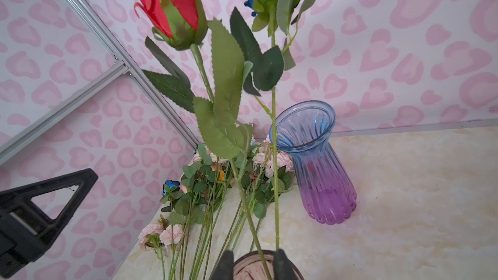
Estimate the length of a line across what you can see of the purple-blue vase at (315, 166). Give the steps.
Physical size ≈ 22.5 cm
Edge pixels: (298, 103), (331, 224)
Apparent size = √((331 − 298)² + (224 − 103)²) = 125 px
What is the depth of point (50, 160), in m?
0.548
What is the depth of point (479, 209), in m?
0.304
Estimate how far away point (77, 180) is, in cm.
21.9
